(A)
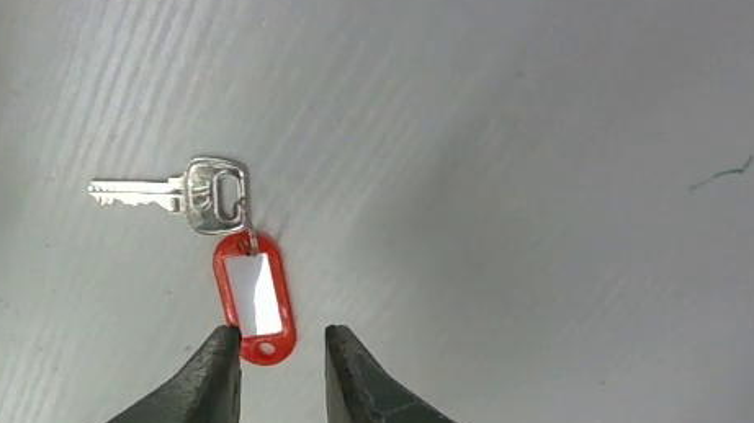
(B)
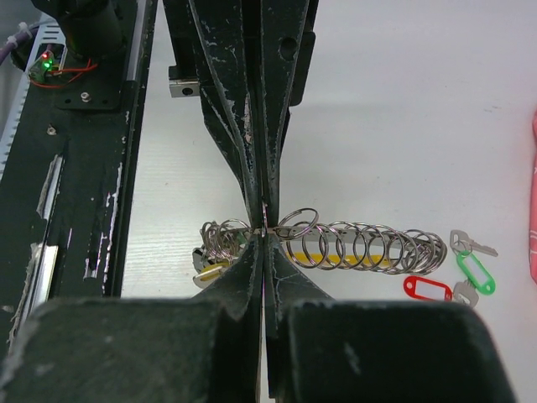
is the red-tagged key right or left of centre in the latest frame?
right

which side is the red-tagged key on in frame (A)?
left

